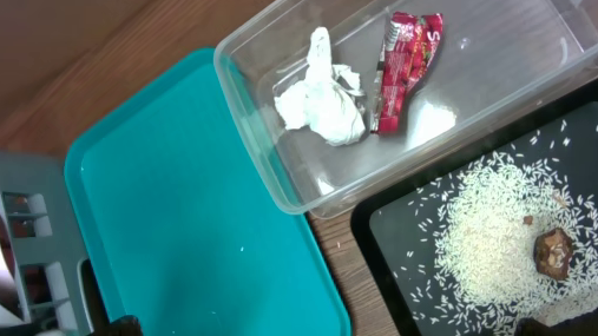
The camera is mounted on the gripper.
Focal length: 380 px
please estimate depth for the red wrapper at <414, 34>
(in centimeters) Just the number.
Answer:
37.9
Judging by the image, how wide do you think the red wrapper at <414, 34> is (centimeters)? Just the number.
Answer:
4.3
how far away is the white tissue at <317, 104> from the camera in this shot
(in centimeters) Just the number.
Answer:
39.1
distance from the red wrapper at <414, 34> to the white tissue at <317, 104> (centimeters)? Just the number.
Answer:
11.8
